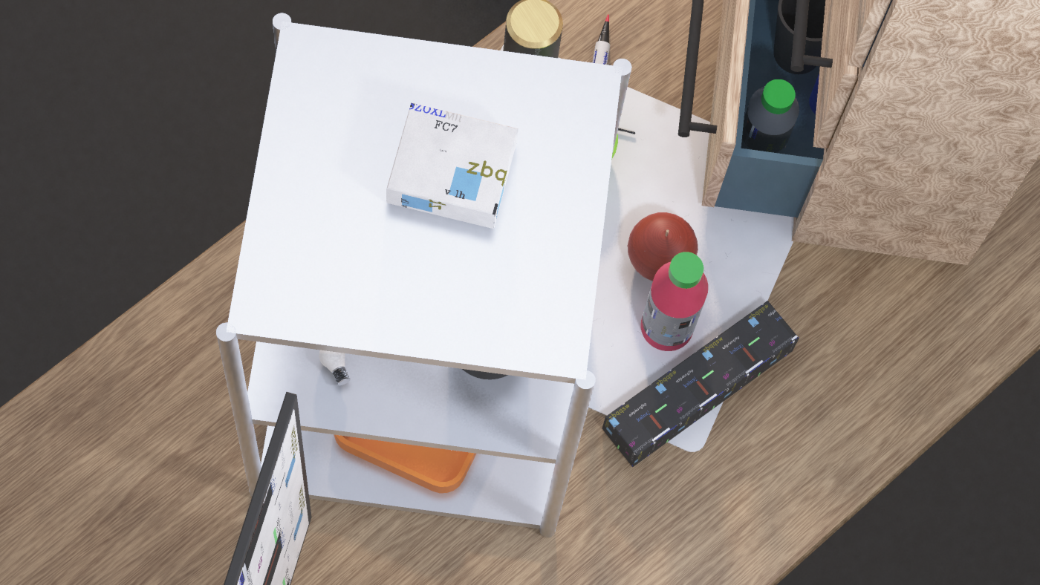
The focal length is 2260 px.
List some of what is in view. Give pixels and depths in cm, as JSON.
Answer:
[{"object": "bulb", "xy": [335, 365], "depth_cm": 185.9}]

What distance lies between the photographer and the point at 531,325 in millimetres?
1678

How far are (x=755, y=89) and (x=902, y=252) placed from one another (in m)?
0.216

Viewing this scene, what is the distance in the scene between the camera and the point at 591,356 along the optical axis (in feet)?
6.979

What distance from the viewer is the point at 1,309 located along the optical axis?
3.114 metres

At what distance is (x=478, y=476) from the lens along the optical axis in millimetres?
2067

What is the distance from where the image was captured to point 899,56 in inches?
71.16

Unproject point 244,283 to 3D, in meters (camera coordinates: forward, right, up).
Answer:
(1.677, -0.205, 0.006)

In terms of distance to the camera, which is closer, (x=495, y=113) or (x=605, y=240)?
(x=495, y=113)

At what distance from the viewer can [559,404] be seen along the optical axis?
1.876m

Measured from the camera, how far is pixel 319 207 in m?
1.702

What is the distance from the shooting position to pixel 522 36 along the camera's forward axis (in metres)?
2.093

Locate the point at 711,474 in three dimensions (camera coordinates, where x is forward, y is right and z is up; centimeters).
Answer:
(209.4, 17.7, -16.9)

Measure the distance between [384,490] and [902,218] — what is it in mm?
541

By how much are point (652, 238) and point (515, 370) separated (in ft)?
1.555

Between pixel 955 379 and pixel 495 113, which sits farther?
pixel 955 379

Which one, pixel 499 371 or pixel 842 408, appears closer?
pixel 499 371

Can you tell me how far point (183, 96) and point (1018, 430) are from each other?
4.166 feet
